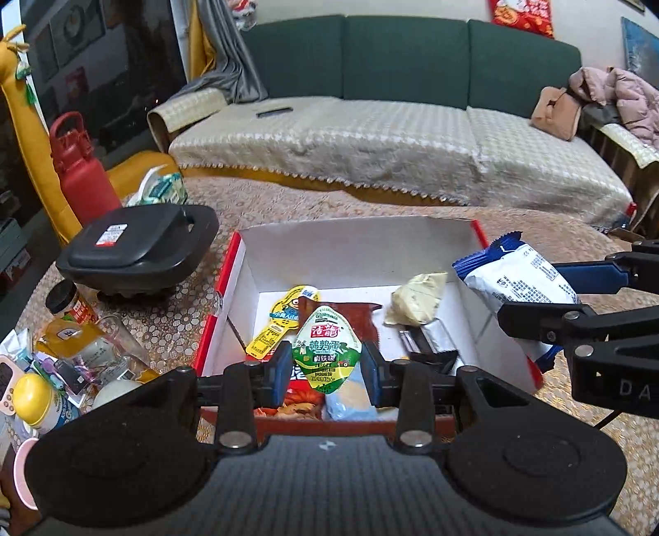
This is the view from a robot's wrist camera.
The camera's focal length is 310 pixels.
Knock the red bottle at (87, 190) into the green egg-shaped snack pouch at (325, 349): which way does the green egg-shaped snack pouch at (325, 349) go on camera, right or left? right
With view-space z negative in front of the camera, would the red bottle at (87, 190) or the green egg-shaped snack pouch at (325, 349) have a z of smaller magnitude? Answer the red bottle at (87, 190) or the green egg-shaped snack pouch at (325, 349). the green egg-shaped snack pouch
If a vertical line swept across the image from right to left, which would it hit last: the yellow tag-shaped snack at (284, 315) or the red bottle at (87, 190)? the red bottle
